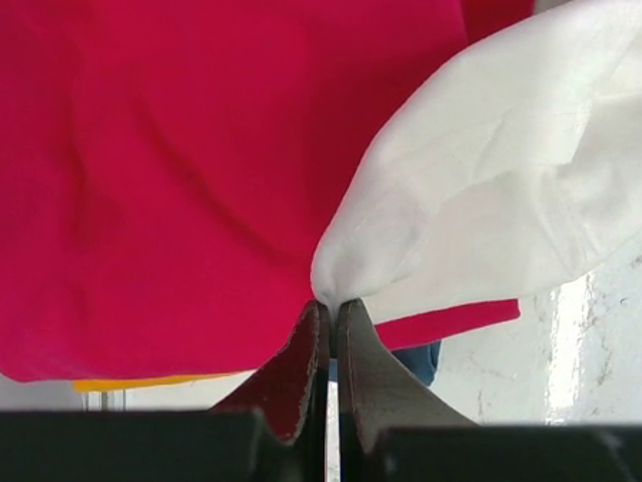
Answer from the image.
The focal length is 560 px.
Q: quick q: the spot at pixel (x=576, y=27) under 40 centimetres from the cam?
A) Yes B) No
A: A
Q: Camera-to-spot at pixel (x=5, y=198) range?
A) 21 centimetres B) 41 centimetres
A: A
Q: What depth does the camera see the spot at pixel (x=614, y=170) at?
A) 217 centimetres B) 48 centimetres C) 102 centimetres D) 23 centimetres
A: D
Q: What's the depth to the spot at pixel (x=102, y=13)?
A) 10 centimetres B) 22 centimetres C) 5 centimetres D) 2 centimetres
A: B
Q: What distance separates the spot at pixel (x=306, y=168) from the spot at pixel (x=5, y=198)?
A) 7 centimetres B) 11 centimetres
A: B
Q: So how far away from us is the spot at pixel (x=306, y=168) in this picture?
A) 11 centimetres B) 43 centimetres C) 5 centimetres D) 21 centimetres
A: D
Q: Find the distance between the spot at pixel (x=584, y=160) and the spot at pixel (x=102, y=13).
A) 20 centimetres B) 12 centimetres
A: A
Q: I'd like the distance from the camera to the spot at pixel (x=584, y=160).
A) 11 centimetres B) 23 centimetres
A: B
